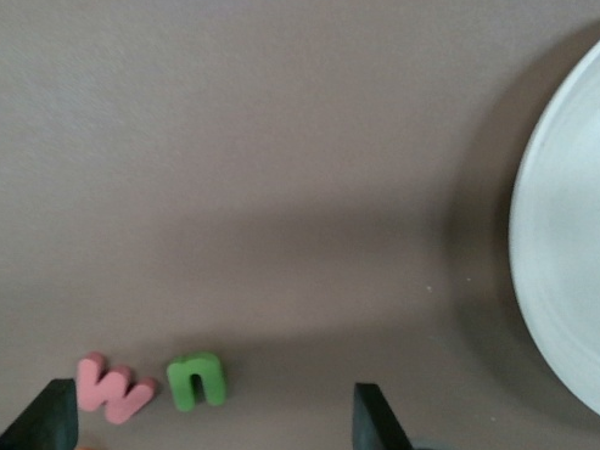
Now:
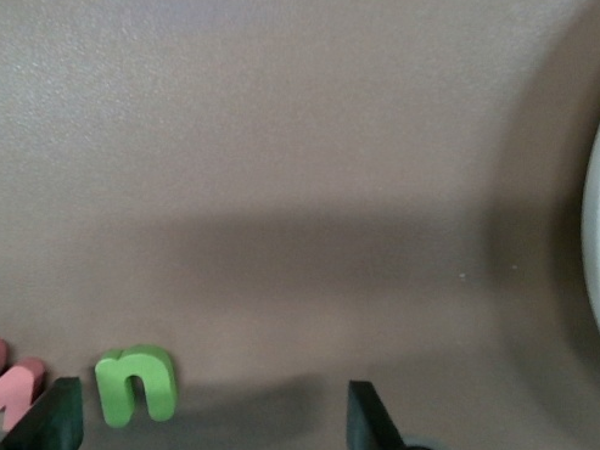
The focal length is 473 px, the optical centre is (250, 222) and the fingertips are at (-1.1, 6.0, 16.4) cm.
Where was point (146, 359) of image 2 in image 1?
[203, 362]
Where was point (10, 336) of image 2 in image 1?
[105, 350]
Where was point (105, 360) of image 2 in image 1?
[173, 364]
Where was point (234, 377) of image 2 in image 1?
[266, 369]
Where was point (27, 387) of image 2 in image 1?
[120, 388]
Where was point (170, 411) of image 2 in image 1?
[222, 398]
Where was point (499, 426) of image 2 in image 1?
[467, 397]
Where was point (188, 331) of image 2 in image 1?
[230, 329]
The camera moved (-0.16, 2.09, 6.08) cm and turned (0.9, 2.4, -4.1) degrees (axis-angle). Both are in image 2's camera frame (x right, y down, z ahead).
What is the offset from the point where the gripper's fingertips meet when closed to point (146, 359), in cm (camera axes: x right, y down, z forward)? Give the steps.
In image 1: (203, 362)
Lens distortion: small
Corrected for the turn = (203, 362) rotated by (-0.9, -2.4, 4.1) degrees = (172, 366)
Shift in x = 172 − 146 = 26 px
Pixels from centre = 172 − 250 = -78 px
Depth = (focal length × move right − pixels from centre × move ahead) ÷ shift = (473 × (-0.16) − (-78) × 6.08) ÷ 26 = (-75.68 − (-474.24)) ÷ 26 = 398.56 ÷ 26 = 15.3 cm
Right of the camera = (x − centre x) × depth ÷ focal length = (146 − 250) × 15.3 ÷ 473 = -3.4 cm
Down from the camera = (y − centre y) × depth ÷ focal length = (359 − 222) × 15.3 ÷ 473 = 4.4 cm
From the fingertips = (right, down, depth) − fingertips = (-3.4, 4.4, 15.3) − (-1.1, 6.0, 16.4) = (-2.3, -1.6, -1.1) cm
If I closed now, would that point be between the fingertips? maybe
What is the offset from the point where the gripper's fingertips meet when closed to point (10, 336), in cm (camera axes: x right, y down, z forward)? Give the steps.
In image 1: (105, 350)
Lens distortion: small
Corrected for the turn = (105, 350) rotated by (-0.9, -2.4, 4.1) degrees = (73, 348)
Shift in x = 73 − 10 = 63 px
Pixels from centre = 73 − 250 = -177 px
Depth = (focal length × move right − pixels from centre × move ahead) ÷ shift = (473 × (-0.16) − (-177) × 6.08) ÷ 63 = (-75.68 − (-1076.16)) ÷ 63 = 1000.48 ÷ 63 = 15.9 cm
Right of the camera = (x − centre x) × depth ÷ focal length = (10 − 250) × 15.9 ÷ 473 = -8.1 cm
Down from the camera = (y − centre y) × depth ÷ focal length = (336 − 222) × 15.9 ÷ 473 = 3.8 cm
From the fingertips = (right, down, depth) − fingertips = (-8.1, 3.8, 15.9) − (-1.1, 6.0, 16.4) = (-7.0, -2.2, -0.5) cm
If I closed now, would that point be between the fingertips? no
